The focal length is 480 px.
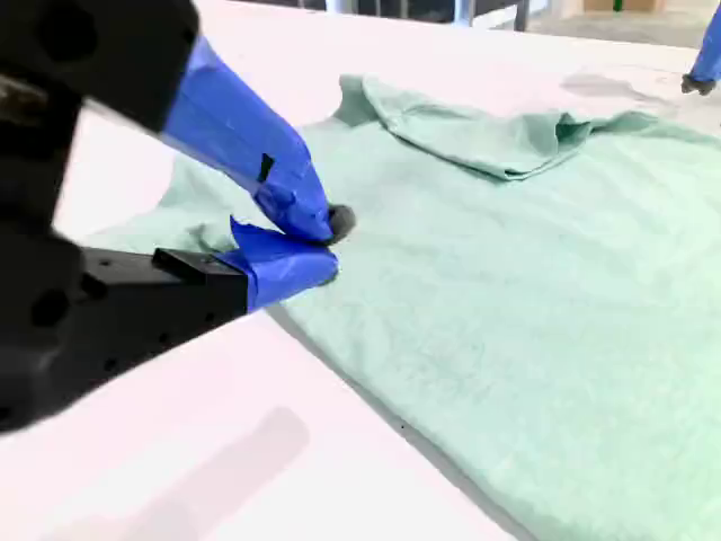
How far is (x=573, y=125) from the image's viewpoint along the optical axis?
29.7cm
